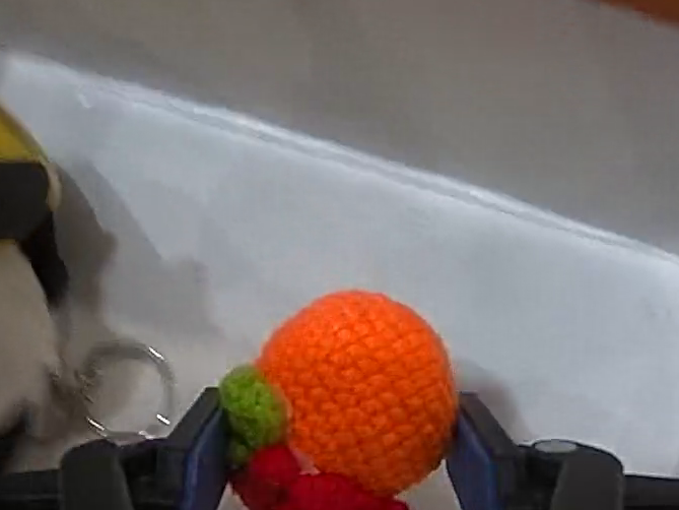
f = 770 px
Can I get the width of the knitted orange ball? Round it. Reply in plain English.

A grasp on the knitted orange ball requires a jaw opening of about 0.03 m.

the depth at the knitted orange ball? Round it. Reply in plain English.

The distance from the camera to the knitted orange ball is 0.12 m.

